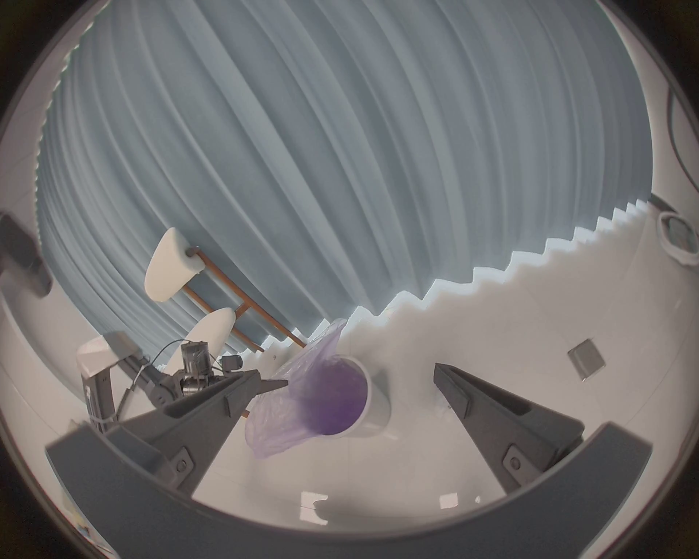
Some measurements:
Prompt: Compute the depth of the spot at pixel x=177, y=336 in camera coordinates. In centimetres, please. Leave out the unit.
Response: 100

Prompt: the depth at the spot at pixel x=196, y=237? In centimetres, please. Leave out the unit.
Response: 59

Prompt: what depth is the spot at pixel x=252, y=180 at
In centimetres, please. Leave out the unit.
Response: 52

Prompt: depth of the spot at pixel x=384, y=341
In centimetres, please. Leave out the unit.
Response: 76

